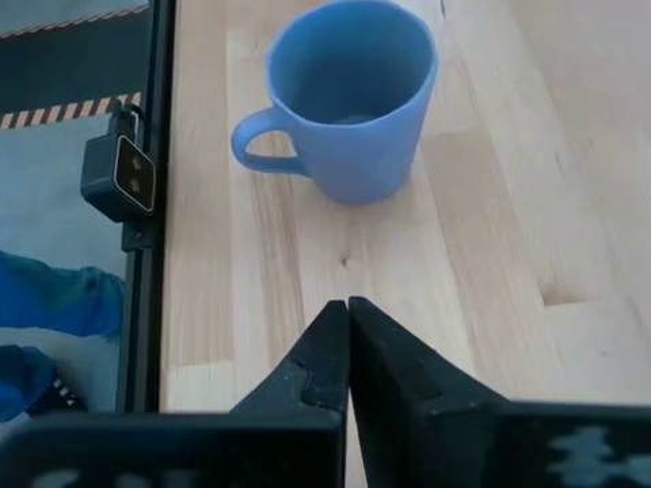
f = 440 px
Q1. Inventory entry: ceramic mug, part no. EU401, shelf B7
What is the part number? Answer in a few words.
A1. EU401

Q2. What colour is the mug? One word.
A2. Blue

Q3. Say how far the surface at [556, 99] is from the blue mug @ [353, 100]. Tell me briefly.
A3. Measured point to point, the surface at [556, 99] and the blue mug @ [353, 100] are 14.0 cm apart.

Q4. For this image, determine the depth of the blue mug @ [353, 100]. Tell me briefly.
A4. Relative to the camera, the blue mug @ [353, 100] sits at a depth of 30.1 cm.

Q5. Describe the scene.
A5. A mug stands on a light wooden tabletop, with the dark jaws of a gripper at the bottom of the view. A small black device is attached to a black rail along the left edge of the table. Beyond it, part of a person in blue clothing and a grey floor with striped markings can be seen.

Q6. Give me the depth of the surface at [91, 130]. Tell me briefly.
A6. The z-distance from the camera to the surface at [91, 130] is 144.8 cm.

